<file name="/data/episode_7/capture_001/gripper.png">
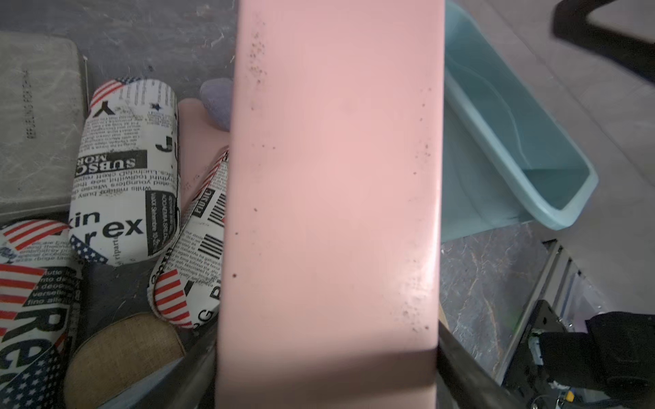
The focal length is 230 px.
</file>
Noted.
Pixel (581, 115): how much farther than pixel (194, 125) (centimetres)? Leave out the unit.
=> 21
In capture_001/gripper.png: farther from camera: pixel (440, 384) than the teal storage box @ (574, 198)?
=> no
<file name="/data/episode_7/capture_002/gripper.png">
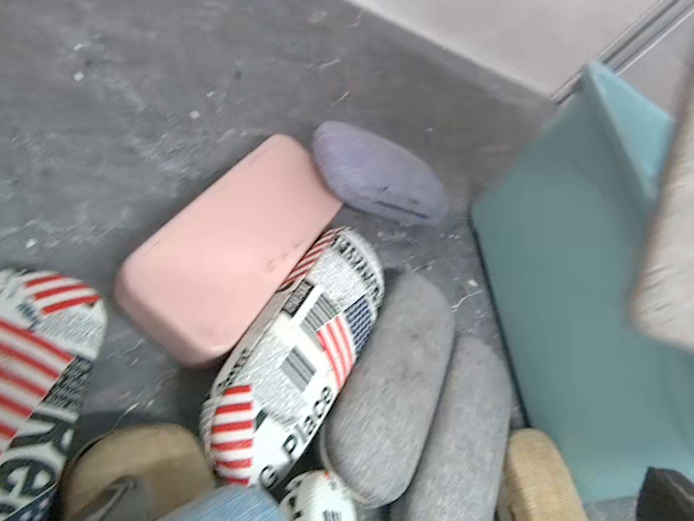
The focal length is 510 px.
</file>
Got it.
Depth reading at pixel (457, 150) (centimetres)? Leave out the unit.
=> 57
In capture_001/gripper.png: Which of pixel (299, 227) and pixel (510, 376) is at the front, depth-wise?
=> pixel (299, 227)
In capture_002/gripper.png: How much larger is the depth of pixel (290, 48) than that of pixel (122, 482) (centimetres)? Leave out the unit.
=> 38
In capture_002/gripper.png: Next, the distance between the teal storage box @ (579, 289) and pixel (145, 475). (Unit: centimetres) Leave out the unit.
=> 31
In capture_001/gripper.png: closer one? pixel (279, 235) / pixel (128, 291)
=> pixel (279, 235)
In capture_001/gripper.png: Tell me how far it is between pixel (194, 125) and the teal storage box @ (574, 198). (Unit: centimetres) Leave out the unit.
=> 38
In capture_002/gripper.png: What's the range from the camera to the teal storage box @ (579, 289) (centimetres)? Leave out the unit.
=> 38
